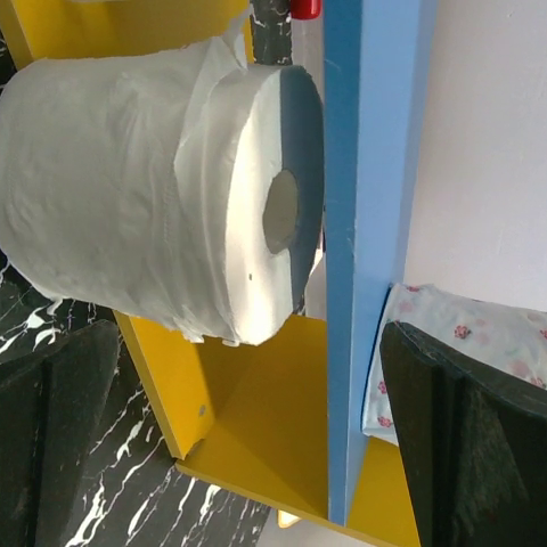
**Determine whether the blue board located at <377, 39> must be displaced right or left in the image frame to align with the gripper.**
left

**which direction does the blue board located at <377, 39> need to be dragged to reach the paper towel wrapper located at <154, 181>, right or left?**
left

